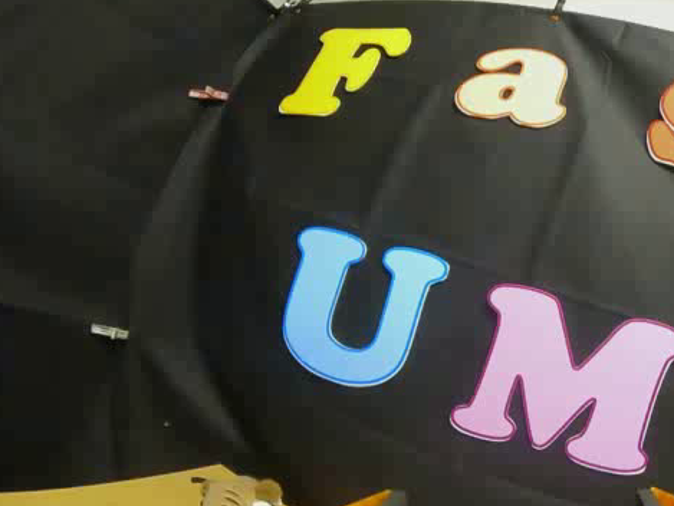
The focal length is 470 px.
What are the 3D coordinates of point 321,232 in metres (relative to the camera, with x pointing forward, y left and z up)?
(1.004, 0.035, 0.050)

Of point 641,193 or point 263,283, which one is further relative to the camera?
point 263,283

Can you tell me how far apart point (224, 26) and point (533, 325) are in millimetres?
1334

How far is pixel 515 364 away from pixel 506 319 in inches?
3.56

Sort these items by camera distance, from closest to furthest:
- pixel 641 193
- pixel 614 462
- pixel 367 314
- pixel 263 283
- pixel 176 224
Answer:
pixel 614 462 < pixel 641 193 < pixel 367 314 < pixel 263 283 < pixel 176 224

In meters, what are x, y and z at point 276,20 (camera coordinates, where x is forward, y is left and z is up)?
(1.404, 0.288, 0.868)

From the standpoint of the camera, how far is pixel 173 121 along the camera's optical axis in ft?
4.123

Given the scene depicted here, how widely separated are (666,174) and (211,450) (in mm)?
1230

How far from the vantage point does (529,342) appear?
733mm

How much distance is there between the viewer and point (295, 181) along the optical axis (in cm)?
110.3

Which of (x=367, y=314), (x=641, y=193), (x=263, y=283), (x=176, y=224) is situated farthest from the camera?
(x=176, y=224)

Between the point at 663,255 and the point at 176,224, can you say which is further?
the point at 176,224

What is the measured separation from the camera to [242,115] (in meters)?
1.288

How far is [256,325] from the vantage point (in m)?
1.048

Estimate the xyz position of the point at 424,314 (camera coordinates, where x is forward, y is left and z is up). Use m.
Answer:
(0.842, -0.158, -0.127)

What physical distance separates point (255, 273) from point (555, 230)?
0.661 meters

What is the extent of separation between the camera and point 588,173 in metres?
0.761

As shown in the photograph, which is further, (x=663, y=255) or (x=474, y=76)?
(x=474, y=76)

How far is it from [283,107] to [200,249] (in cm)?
46.1

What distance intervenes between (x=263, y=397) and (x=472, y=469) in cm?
48.4

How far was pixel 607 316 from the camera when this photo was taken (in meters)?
0.681

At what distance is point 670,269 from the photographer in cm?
64.8

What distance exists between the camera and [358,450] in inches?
33.34
